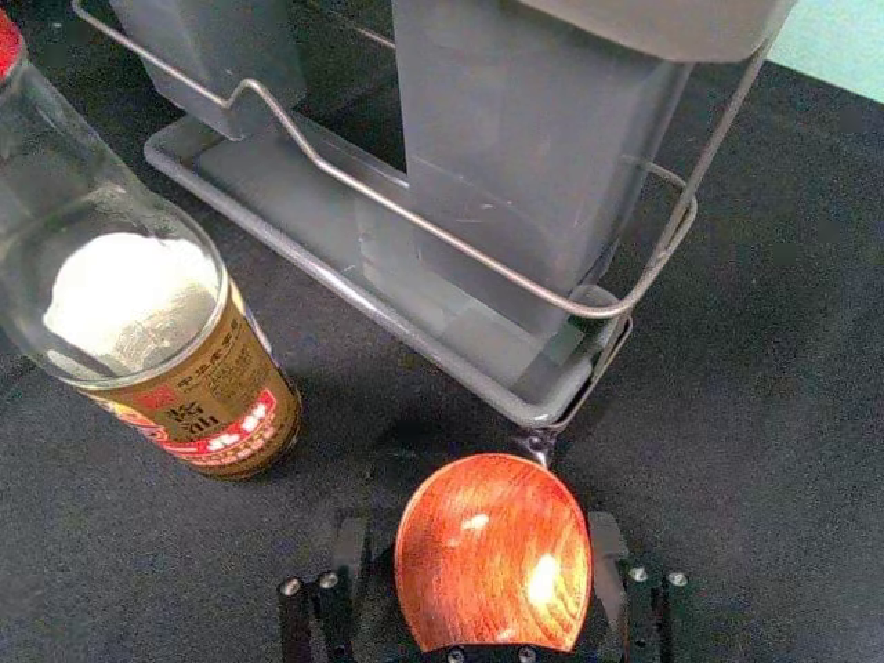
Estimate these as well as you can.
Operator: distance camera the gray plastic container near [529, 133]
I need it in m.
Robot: 0.116 m
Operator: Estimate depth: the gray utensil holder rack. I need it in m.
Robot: 0.246 m
